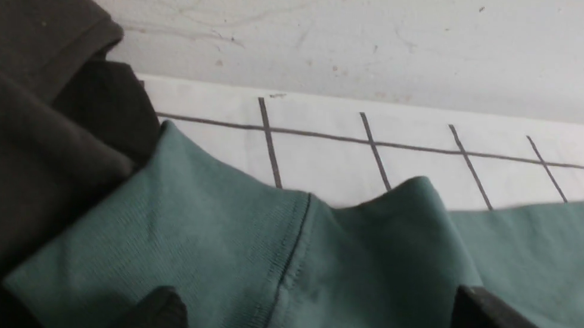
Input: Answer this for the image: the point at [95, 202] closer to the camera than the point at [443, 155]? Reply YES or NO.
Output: YES
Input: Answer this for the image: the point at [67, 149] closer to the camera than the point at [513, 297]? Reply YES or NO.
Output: YES
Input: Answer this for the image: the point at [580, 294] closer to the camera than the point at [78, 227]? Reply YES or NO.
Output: NO
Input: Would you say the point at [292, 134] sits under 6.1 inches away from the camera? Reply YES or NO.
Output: NO
